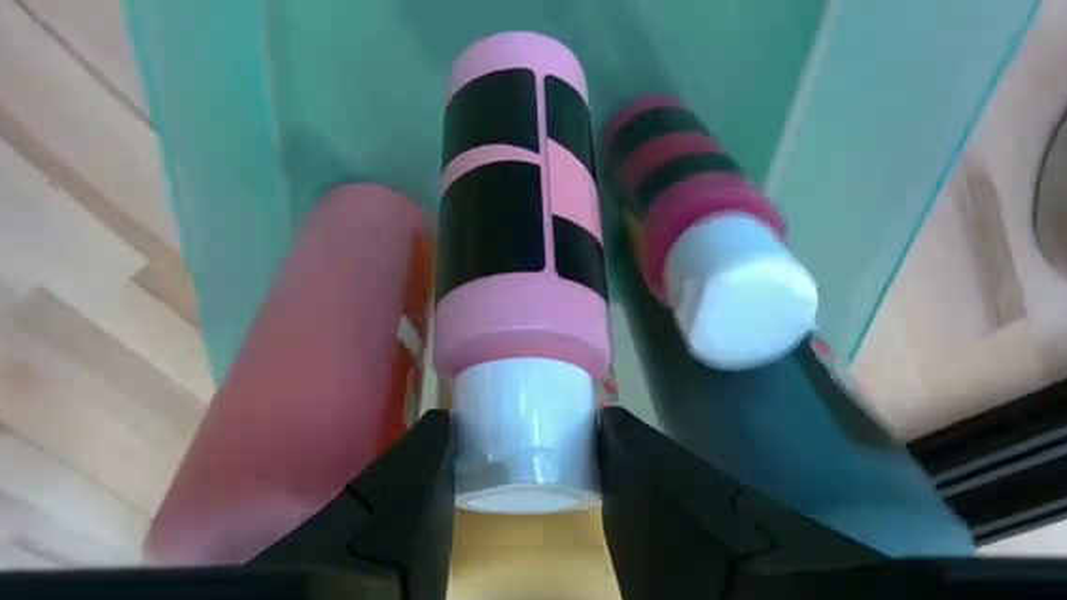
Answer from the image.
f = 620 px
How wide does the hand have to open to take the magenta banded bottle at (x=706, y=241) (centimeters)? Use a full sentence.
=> The magenta banded bottle at (x=706, y=241) is approximately 3.1 centimeters in width.
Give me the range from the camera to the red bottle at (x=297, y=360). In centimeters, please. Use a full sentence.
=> In this image, the depth of the red bottle at (x=297, y=360) is roughly 13.6 centimeters.
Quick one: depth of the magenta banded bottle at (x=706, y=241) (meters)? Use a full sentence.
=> Relative to the camera, the magenta banded bottle at (x=706, y=241) sits at a depth of 0.130 meters.
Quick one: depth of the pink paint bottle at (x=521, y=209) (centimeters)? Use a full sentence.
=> The range from the camera to the pink paint bottle at (x=521, y=209) is 11.2 centimeters.
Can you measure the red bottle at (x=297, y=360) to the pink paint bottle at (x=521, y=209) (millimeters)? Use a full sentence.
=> The real-world distance between the red bottle at (x=297, y=360) and the pink paint bottle at (x=521, y=209) is approximately 61 millimeters.
